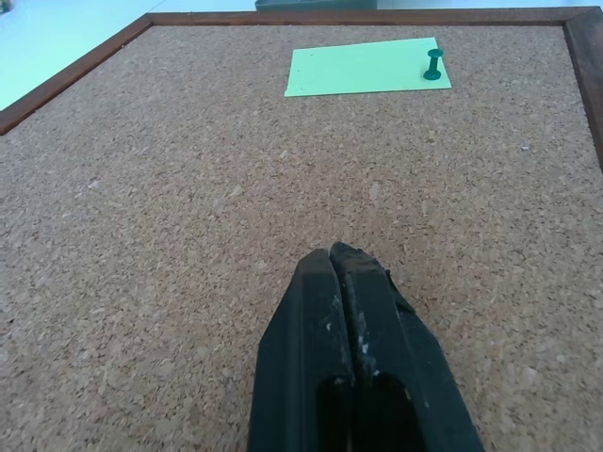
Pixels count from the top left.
Depth of the dark green pushpin at pixel x=434, y=65 from the viewer?
~6.7 in.
The spot at pixel x=171, y=394 and the spot at pixel x=452, y=216: which is further from the camera?
The spot at pixel x=452, y=216.
What depth does the camera see the spot at pixel x=32, y=351 at?
~4.0 in.
